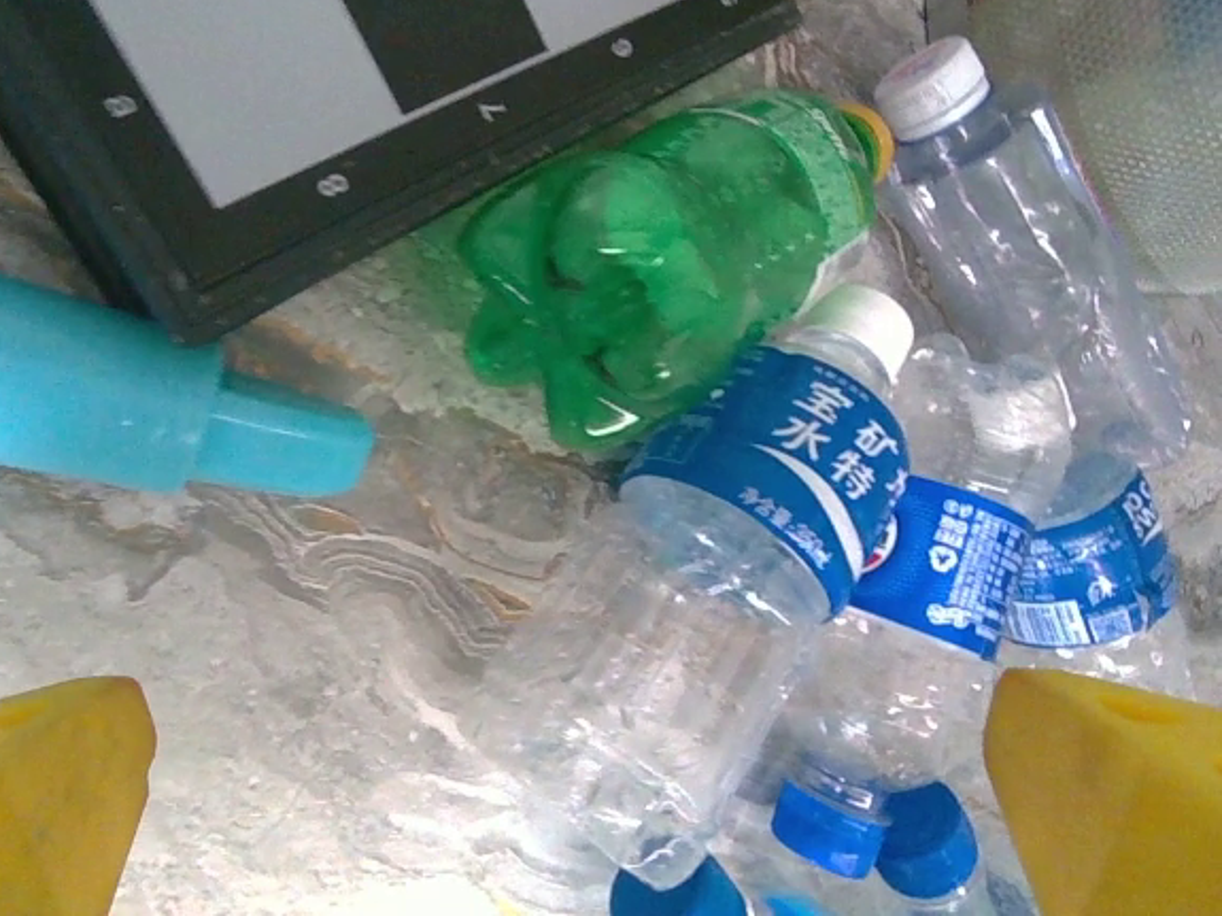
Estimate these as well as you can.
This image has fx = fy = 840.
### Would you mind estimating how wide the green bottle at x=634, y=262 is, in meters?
Around 0.047 m across.

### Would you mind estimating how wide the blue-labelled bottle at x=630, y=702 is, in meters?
Around 0.055 m across.

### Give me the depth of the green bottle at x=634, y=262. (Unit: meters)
The depth is 0.157 m.

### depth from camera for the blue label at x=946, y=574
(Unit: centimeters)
About 22.7 cm from the camera.

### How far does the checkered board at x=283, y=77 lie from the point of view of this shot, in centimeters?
Looks like 14.9 cm.

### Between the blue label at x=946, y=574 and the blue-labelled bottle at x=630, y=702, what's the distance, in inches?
I get 4.3 in.

